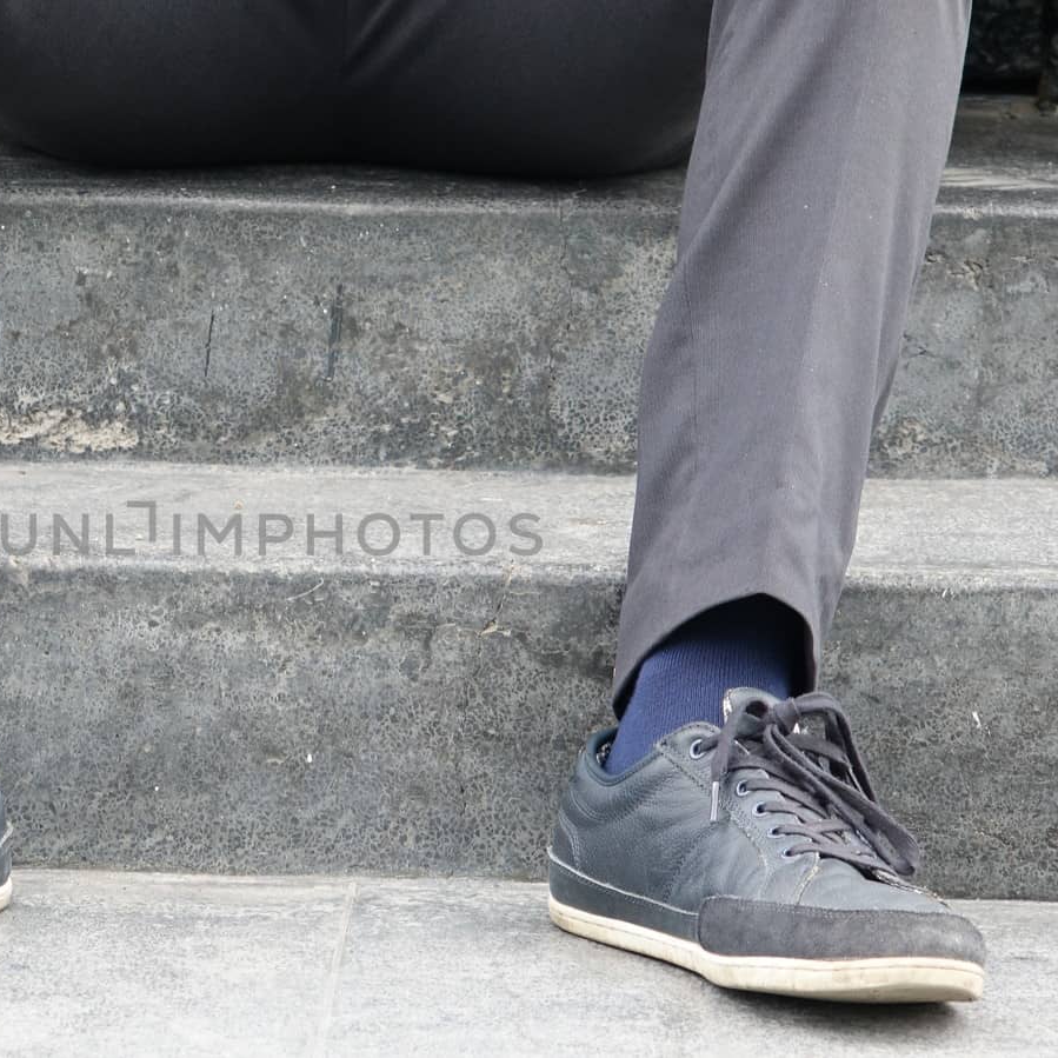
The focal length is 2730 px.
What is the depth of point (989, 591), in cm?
157.4
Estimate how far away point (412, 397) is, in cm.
181.6
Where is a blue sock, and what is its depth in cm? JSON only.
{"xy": [709, 671], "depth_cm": 146.6}
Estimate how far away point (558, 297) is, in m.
1.811
